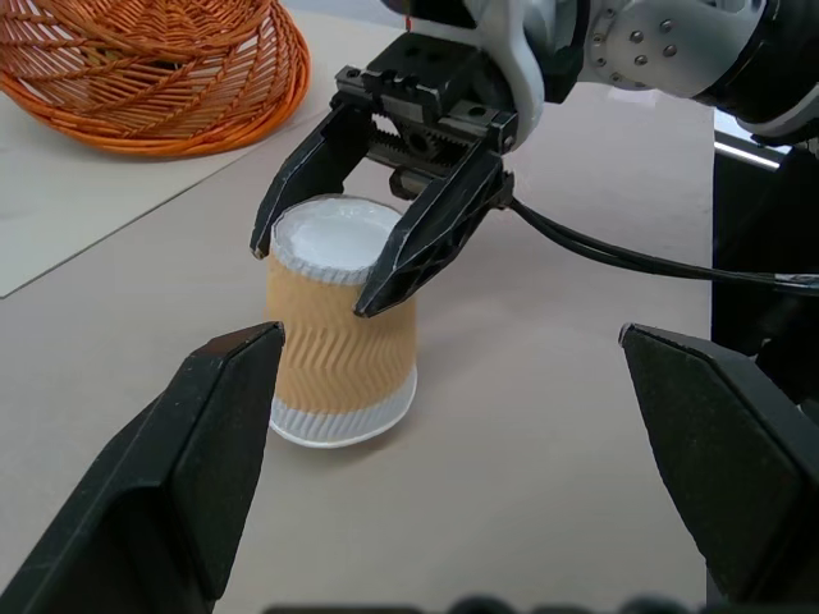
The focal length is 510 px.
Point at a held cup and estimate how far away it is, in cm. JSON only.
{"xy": [339, 333], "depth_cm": 18.8}
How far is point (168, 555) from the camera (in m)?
0.061
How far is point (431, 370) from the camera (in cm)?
26.5
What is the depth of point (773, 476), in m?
0.061
